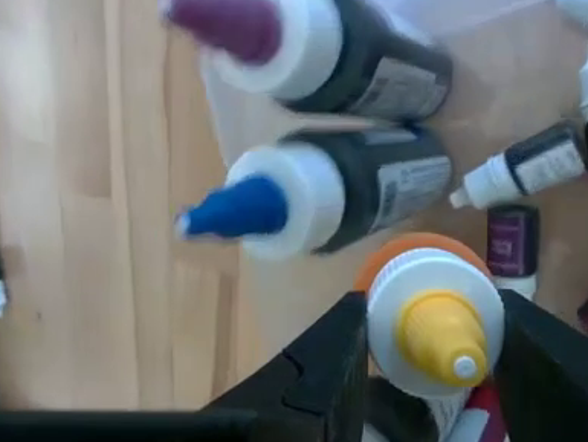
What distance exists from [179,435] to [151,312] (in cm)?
28.1

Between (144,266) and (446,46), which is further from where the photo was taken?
(144,266)

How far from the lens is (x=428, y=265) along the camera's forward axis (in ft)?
0.292

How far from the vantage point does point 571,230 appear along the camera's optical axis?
0.169 m

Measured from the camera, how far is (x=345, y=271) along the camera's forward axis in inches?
8.93

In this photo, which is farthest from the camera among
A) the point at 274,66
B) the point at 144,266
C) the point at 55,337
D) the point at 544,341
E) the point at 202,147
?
the point at 55,337

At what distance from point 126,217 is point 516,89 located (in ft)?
0.733

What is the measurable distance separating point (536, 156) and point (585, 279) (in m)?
0.054

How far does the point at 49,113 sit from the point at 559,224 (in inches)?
11.54

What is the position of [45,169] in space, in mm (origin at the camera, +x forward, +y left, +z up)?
(335, 153, 32)

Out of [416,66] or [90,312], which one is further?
[90,312]

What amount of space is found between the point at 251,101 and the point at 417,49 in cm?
10.1

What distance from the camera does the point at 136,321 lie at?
314 mm

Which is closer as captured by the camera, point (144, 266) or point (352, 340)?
point (352, 340)

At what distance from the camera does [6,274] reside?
382 millimetres

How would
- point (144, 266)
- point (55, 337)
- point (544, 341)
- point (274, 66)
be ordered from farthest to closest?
point (55, 337) → point (144, 266) → point (274, 66) → point (544, 341)

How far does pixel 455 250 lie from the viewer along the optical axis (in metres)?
0.099

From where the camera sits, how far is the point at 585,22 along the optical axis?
0.153 meters

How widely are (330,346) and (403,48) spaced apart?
0.103 meters

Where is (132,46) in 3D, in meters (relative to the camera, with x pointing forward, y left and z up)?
(0.274, 0.083, 0.091)

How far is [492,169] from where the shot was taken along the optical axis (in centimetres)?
16.2

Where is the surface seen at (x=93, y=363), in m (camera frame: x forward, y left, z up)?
(0.346, 0.129, -0.094)

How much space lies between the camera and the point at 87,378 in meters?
0.352
